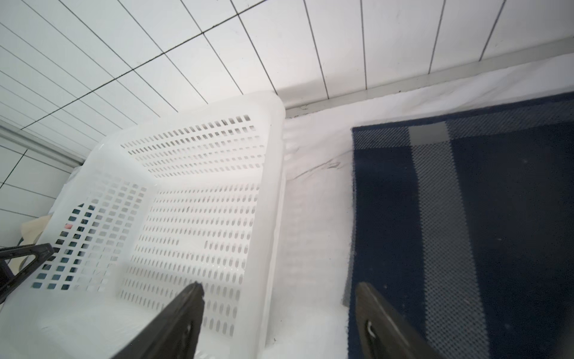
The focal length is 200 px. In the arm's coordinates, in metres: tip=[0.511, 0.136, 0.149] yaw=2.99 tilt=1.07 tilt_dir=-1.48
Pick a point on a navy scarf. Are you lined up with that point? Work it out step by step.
Navy scarf: at (497, 217)
Spot straight below the gripper: (335, 305)
Offset right in the picture ≈ 0.138 m
Offset up in the picture ≈ 0.053 m
Picture right, in the arm's axes = (cos(yaw), sin(yaw)) = (cos(2.99), sin(2.99)) = (-0.989, 0.151)
Picture up, in the arm's axes = (-sin(yaw), cos(yaw)) = (-0.151, -0.989)
Move = offset right × picture right + offset up × picture up = 0.138 × (-0.989, 0.151) + 0.053 × (-0.151, -0.989) = (-0.144, -0.032) m
Target = tip + move = (0.511, 0.136) + (-0.144, -0.032) = (0.367, 0.104) m
Length of the move = √((-0.144)² + (-0.032)²) = 0.148 m
Lined up (within 0.02 m)? 0.148 ≥ 0.02, so no
